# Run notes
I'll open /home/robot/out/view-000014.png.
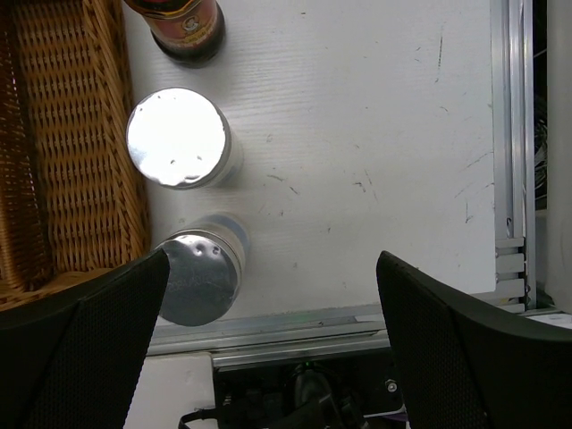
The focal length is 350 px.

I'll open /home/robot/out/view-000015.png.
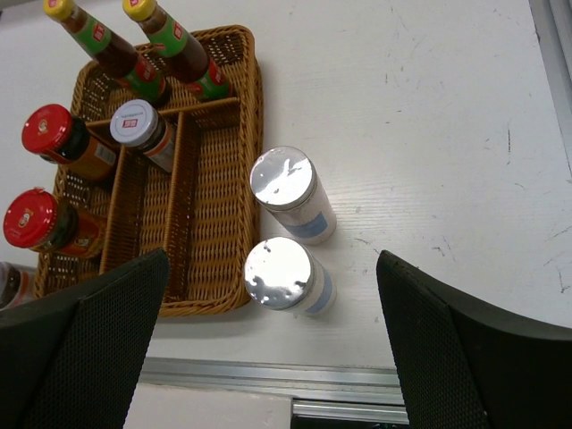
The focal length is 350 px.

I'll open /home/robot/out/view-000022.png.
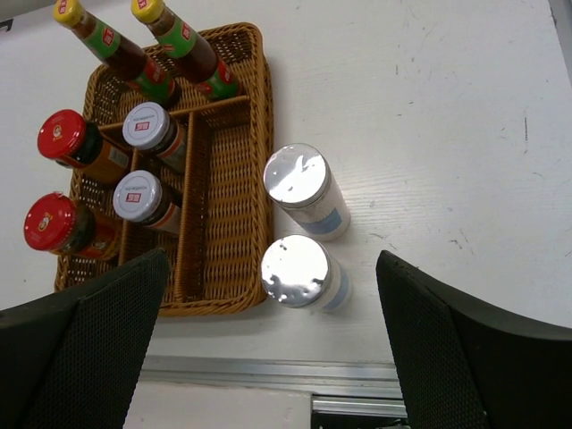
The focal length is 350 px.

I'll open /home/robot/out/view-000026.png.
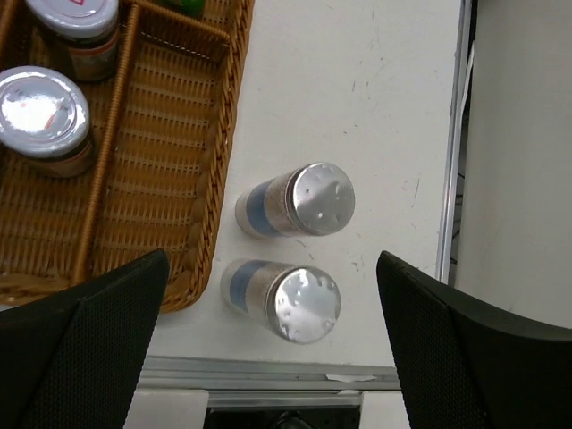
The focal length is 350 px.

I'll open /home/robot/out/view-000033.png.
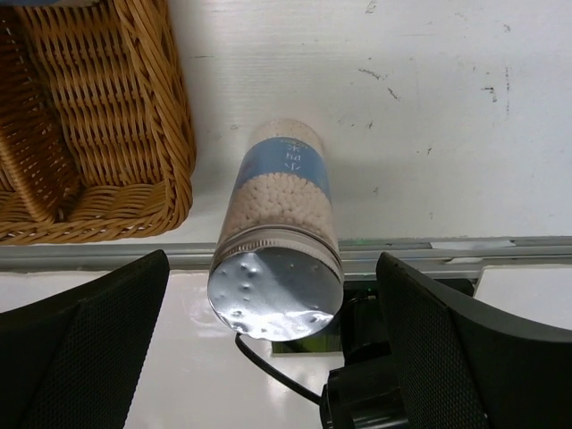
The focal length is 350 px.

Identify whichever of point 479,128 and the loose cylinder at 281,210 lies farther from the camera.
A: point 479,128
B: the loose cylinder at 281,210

A

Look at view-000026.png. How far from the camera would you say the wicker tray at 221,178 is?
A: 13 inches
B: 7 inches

A

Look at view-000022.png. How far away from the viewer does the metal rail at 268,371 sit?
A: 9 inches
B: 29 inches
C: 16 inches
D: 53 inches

C

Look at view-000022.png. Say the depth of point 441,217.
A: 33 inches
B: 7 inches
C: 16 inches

C

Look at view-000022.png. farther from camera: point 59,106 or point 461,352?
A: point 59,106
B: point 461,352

A

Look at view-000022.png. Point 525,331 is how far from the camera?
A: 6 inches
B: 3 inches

B

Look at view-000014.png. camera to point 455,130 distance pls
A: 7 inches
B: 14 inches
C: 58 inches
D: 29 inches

B

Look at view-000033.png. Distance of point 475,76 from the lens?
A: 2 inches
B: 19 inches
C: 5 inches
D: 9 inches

D

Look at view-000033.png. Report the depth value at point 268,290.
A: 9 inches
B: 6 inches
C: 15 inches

B

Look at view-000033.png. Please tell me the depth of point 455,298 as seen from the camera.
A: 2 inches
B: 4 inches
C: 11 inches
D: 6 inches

B

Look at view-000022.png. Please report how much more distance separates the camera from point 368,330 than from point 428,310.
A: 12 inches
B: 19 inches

A

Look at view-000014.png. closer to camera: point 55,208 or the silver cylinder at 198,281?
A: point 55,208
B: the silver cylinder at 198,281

B

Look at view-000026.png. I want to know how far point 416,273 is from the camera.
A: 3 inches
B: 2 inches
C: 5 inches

C

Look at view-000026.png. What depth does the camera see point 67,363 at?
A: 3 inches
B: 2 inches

A

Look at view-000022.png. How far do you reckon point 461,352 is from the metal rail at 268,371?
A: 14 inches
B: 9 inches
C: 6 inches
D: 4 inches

A

